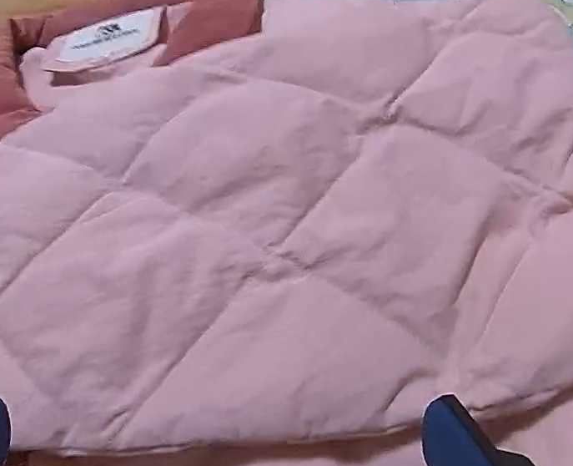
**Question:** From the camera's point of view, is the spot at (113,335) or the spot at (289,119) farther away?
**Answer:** The spot at (289,119).

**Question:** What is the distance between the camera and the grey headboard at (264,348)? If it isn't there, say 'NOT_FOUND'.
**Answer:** NOT_FOUND

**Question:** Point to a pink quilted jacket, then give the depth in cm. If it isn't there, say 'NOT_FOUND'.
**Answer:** (221,228), 17.1 cm

